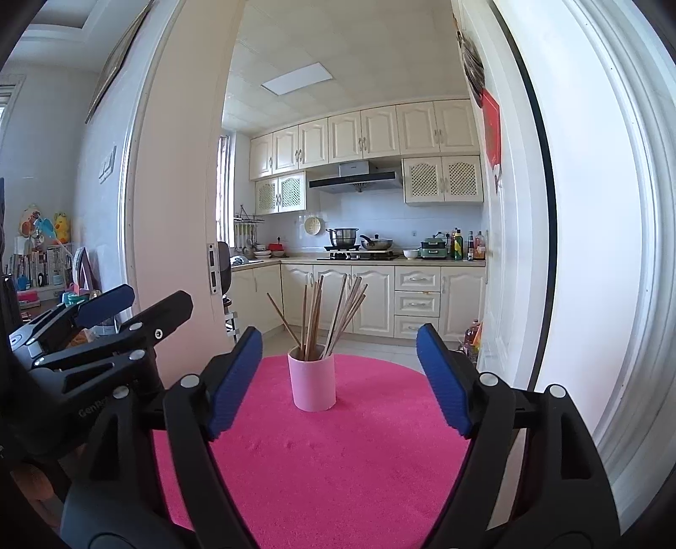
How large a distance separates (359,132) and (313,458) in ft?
8.498

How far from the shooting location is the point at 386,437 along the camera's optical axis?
33.1 cm

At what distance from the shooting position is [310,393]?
40.6cm

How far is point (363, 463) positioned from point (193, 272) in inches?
22.84

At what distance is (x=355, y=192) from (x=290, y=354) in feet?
8.362

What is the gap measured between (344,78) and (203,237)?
189.3 centimetres

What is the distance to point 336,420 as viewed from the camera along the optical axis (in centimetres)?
38.3

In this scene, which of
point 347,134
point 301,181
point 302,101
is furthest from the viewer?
point 301,181

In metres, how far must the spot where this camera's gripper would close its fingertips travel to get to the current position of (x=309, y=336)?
0.356

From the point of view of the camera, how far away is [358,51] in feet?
4.596

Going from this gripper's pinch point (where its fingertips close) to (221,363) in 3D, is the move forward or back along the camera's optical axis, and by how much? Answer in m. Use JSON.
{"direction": "back", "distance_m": 0.048}

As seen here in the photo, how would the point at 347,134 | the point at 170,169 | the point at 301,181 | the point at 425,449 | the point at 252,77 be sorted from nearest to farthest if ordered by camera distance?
1. the point at 425,449
2. the point at 170,169
3. the point at 252,77
4. the point at 347,134
5. the point at 301,181

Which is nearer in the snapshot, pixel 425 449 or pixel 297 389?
pixel 425 449

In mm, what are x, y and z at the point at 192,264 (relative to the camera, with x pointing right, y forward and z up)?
(-380, 597, -12)

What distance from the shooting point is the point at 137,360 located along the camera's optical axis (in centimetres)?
6.7

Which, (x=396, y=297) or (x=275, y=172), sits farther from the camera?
(x=275, y=172)

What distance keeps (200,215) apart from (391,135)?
2.122 meters

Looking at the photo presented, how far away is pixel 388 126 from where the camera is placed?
2239 mm

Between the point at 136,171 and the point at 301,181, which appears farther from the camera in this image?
the point at 301,181

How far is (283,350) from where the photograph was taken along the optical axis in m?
2.248

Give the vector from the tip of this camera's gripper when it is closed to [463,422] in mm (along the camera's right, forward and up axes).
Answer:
(38, -66, -14)

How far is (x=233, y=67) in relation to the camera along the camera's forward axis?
145.6 cm

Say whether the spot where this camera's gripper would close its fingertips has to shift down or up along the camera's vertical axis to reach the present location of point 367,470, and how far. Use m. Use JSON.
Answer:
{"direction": "down", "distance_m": 0.246}

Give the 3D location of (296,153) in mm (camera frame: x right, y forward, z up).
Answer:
(-470, 2689, 1174)

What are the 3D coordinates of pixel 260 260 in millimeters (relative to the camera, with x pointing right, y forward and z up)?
(-839, 2690, -9)

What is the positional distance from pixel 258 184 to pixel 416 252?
2.067 metres

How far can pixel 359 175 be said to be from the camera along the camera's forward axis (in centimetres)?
239.9
